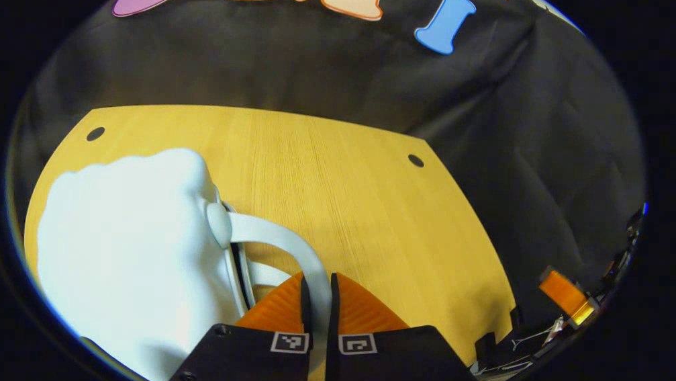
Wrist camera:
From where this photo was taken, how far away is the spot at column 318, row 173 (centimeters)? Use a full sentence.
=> In camera coordinates, the spot at column 318, row 173 has a depth of 38.8 cm.
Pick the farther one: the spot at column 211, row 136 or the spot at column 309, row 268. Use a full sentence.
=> Depth comparison of the spot at column 211, row 136 and the spot at column 309, row 268: the farther is the spot at column 211, row 136.
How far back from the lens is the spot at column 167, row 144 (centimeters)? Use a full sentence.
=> Judging by eye, the spot at column 167, row 144 is 29.4 cm from the camera.
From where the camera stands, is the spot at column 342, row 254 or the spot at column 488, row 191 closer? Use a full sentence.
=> Comparing how far the spot at column 342, row 254 and the spot at column 488, row 191 are from the camera, the nearer is the spot at column 342, row 254.
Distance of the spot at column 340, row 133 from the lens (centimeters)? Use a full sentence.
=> The estimated depth of the spot at column 340, row 133 from the camera is 51.6 cm.
